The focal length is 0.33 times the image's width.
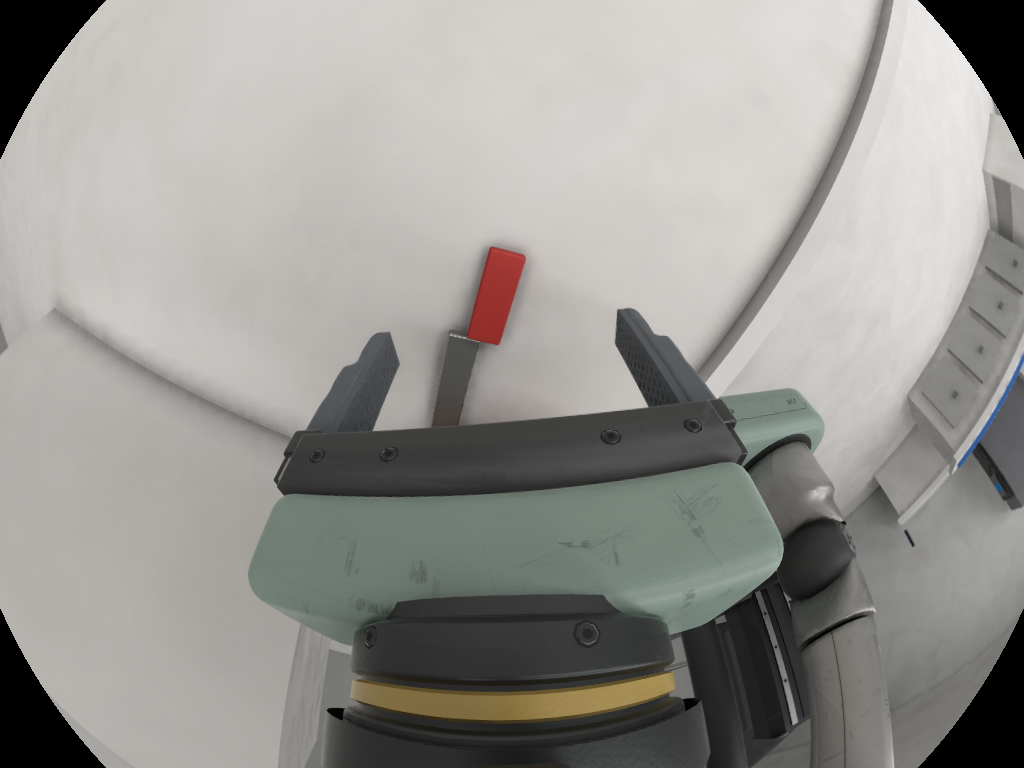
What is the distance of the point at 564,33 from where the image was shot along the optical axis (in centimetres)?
10.8

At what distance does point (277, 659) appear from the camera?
13.2 centimetres

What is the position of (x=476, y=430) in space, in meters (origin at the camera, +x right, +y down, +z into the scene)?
(-0.008, 0.011, 0.077)

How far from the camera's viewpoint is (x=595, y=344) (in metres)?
0.227

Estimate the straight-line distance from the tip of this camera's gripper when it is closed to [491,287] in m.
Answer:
0.045

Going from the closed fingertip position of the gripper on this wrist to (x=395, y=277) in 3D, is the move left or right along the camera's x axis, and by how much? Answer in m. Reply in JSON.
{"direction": "left", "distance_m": 0.068}

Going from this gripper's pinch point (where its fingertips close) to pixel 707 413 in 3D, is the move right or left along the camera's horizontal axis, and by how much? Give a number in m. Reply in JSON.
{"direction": "right", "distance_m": 0.052}

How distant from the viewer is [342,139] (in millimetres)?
139

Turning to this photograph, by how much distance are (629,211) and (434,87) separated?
0.132 metres

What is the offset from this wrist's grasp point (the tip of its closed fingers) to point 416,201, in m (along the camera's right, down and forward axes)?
(-0.050, -0.080, 0.005)

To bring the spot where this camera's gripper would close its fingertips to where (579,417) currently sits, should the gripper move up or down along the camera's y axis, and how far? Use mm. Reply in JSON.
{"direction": "down", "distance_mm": 31}

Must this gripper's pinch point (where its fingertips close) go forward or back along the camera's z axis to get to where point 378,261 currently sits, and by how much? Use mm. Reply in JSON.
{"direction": "forward", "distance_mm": 24}

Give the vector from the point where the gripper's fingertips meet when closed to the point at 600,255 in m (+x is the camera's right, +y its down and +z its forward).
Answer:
(0.058, -0.055, 0.027)

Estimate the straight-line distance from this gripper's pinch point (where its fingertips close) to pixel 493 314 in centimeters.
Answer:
4.4

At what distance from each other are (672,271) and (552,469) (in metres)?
0.185

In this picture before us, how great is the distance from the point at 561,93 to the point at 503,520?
0.197 m

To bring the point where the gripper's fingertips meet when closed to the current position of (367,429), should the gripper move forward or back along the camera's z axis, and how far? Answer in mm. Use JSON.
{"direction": "back", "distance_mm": 39}

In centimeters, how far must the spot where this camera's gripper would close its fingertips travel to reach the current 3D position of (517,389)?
9.1

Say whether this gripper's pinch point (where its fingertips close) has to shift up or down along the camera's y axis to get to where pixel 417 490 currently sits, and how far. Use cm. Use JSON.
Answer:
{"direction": "down", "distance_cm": 4.5}

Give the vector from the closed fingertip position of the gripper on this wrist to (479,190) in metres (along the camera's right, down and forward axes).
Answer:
(-0.014, -0.084, 0.003)
